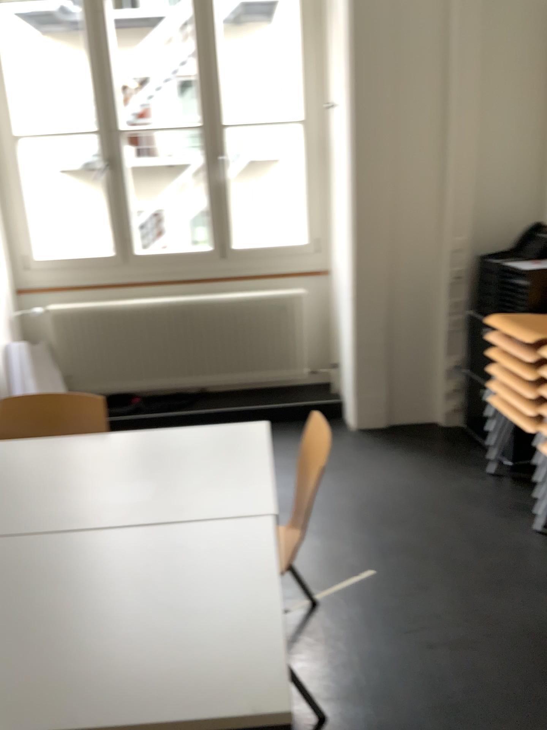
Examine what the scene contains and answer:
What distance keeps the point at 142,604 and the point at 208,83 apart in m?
3.22

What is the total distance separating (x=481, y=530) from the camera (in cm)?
271

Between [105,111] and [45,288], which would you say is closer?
[105,111]

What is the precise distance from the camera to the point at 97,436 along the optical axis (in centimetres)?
214

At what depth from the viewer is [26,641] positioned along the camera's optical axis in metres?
1.20

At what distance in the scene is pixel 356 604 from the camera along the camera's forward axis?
2301mm

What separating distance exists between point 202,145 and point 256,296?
980mm

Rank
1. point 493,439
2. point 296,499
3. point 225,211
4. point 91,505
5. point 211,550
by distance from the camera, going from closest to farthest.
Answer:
point 211,550 < point 91,505 < point 296,499 < point 493,439 < point 225,211

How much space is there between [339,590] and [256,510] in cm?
97

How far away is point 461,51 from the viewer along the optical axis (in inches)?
126

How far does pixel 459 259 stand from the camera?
355 cm

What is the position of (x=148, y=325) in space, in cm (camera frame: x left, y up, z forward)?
(79, 20, 393)

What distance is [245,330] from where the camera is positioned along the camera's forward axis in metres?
4.02

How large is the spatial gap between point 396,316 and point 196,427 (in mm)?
1870

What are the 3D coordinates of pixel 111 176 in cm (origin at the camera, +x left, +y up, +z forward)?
(98, 110, 373)

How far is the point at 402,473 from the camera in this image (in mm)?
3250

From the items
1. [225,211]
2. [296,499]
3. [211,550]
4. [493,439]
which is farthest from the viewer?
[225,211]

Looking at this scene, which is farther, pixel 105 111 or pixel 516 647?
pixel 105 111

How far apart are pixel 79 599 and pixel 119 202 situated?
2.91 metres

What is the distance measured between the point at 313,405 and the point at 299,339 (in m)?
0.46

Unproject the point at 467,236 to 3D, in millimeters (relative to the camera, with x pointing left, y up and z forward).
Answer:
(-1116, 688, 3514)

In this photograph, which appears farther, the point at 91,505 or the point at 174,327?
the point at 174,327

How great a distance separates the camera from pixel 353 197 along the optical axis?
3.37 m
